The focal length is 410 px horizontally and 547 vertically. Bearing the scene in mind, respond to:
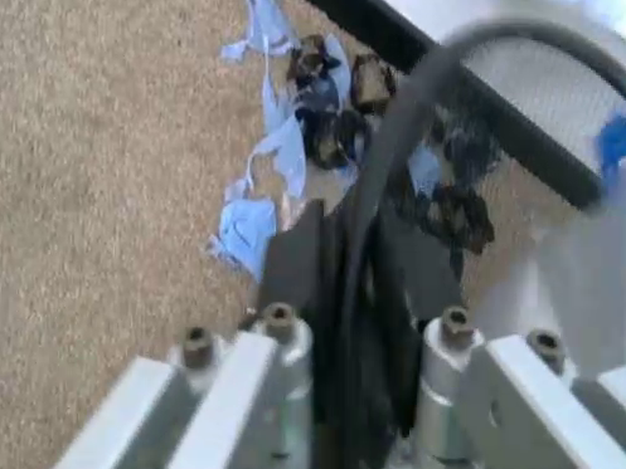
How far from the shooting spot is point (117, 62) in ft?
1.191

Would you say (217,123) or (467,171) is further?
(467,171)

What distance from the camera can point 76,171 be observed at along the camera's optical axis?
13.11 inches

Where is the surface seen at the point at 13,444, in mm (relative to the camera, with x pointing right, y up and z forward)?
(-206, -109, 282)

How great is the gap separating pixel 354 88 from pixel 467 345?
1.295 feet

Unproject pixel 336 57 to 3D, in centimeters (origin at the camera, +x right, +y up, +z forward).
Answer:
(2.6, 14.1, 42.8)

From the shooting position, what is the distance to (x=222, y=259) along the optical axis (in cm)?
36.5

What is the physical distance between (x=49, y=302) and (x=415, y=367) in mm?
309

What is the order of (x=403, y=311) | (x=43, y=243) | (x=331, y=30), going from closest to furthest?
1. (x=403, y=311)
2. (x=43, y=243)
3. (x=331, y=30)

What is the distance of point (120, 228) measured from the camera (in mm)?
338

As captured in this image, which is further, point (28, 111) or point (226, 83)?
point (226, 83)

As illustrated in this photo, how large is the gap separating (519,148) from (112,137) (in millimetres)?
463

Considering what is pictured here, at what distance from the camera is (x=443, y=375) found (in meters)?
0.084

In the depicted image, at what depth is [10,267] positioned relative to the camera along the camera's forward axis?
30.1cm

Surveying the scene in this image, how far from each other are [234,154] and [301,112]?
0.233ft

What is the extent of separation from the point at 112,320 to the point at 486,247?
0.402 metres

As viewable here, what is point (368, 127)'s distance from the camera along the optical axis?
1.462ft

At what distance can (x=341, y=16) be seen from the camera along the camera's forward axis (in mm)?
447

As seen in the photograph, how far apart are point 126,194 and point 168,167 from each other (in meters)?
0.039

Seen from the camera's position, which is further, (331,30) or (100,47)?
(331,30)

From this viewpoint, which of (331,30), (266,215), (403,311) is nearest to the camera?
(403,311)

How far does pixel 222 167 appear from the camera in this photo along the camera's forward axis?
38.2 centimetres

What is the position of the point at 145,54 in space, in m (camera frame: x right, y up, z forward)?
(-0.154, 0.124, 0.373)
